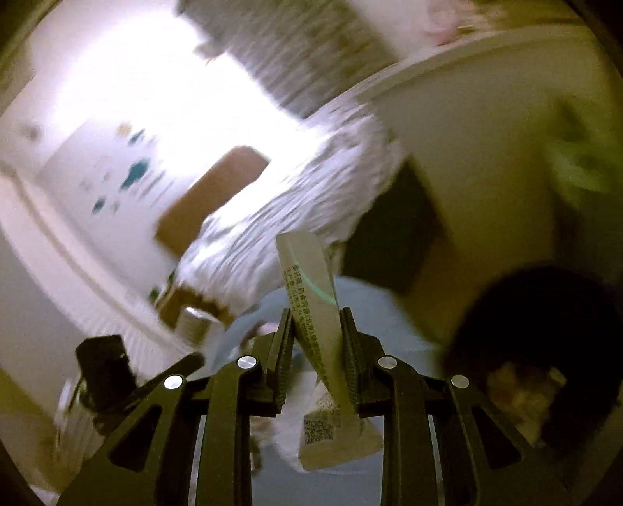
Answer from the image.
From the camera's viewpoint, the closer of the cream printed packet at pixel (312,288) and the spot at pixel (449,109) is the cream printed packet at pixel (312,288).
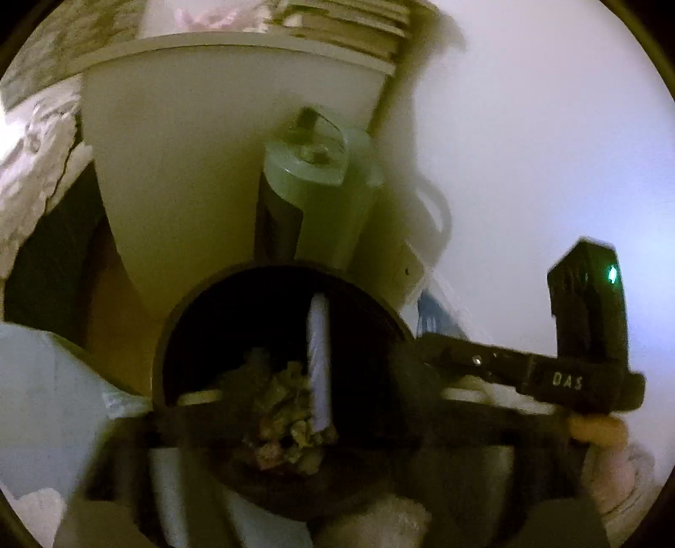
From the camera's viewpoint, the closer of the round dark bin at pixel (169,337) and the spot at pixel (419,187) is the round dark bin at pixel (169,337).
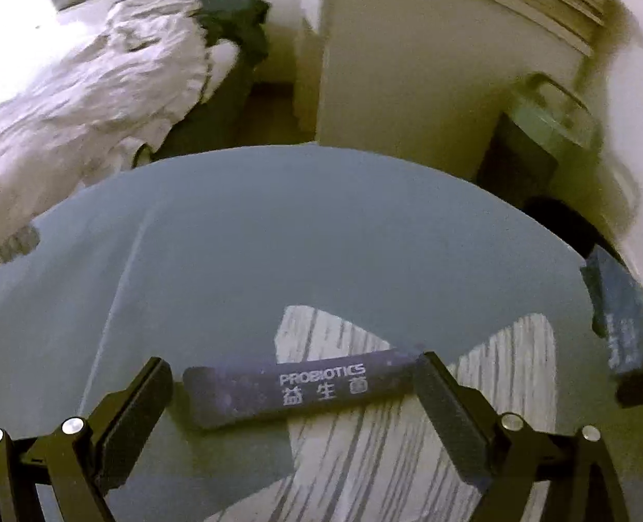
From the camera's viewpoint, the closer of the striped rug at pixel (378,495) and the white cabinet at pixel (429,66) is the striped rug.
